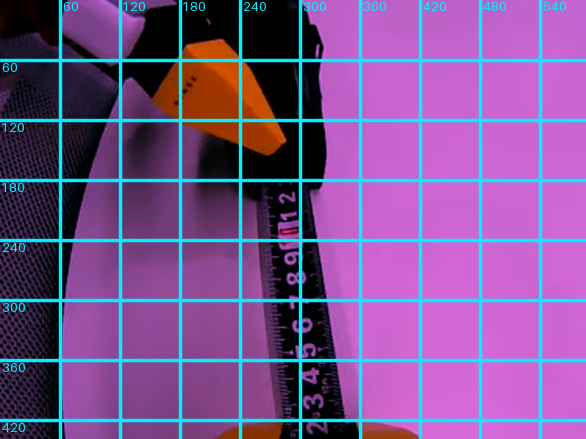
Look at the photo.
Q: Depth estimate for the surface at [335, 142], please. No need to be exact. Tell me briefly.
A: 18 centimeters from the camera.
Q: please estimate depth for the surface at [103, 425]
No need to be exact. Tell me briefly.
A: Estimated at 12 centimeters.
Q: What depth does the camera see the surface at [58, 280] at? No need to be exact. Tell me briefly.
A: 18 centimeters.
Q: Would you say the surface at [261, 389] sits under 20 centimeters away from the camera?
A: Yes.
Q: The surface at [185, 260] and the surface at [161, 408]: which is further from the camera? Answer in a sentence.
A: I'd go with the surface at [185, 260].
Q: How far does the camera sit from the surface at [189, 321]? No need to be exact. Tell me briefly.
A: About 14 centimeters.
